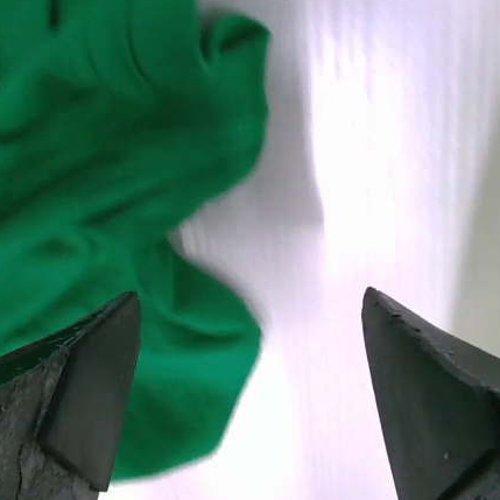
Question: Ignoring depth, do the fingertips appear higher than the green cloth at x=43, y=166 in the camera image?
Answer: No.

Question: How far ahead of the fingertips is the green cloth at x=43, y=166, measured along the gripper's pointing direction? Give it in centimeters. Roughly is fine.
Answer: 4 centimeters.

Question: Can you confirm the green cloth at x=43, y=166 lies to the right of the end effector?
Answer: No.

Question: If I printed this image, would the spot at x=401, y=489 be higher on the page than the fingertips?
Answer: No.

